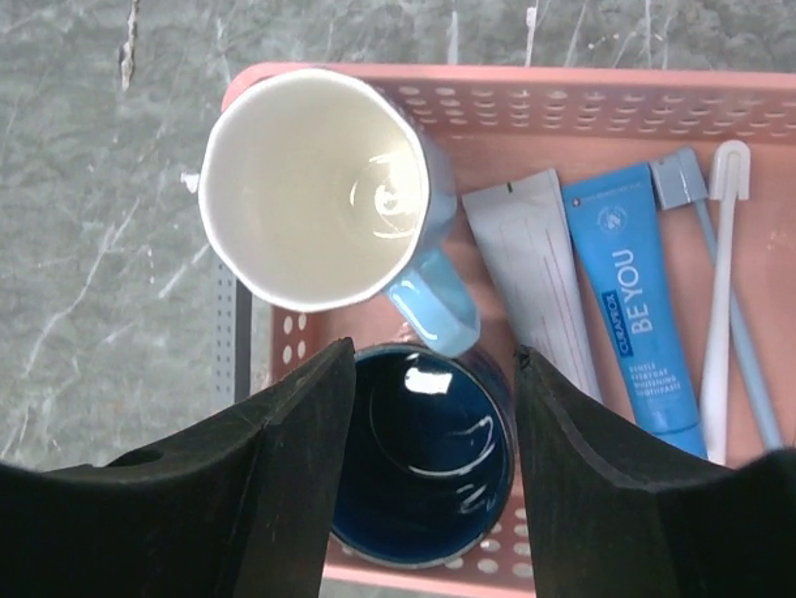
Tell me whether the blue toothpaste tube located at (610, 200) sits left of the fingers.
No

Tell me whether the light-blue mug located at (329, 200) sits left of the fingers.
Yes

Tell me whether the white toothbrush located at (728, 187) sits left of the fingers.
No

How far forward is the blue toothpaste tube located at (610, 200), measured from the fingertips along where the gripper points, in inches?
Approximately 5.0 in

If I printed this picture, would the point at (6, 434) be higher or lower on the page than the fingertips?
Lower

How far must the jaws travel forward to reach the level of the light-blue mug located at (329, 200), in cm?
Approximately 8.3 cm

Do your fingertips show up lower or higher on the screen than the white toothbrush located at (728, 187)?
Lower

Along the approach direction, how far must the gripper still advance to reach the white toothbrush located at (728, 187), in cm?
Approximately 12.1 cm

